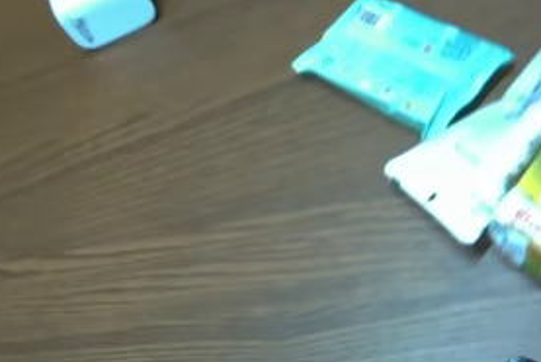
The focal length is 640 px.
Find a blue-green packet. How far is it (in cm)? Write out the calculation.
Position in the image: (391, 53)
Endpoints: (377, 109), (425, 17)
Size in the image = sqrt((425 - 377)^2 + (109 - 17)^2) = 104 px
True size: about 7.8 cm
Distance = focal length * true size / size in the image = 640 * 7.8 / 104 = 48.0 cm
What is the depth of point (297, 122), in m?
0.50
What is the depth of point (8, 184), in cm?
61.7
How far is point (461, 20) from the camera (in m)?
0.47
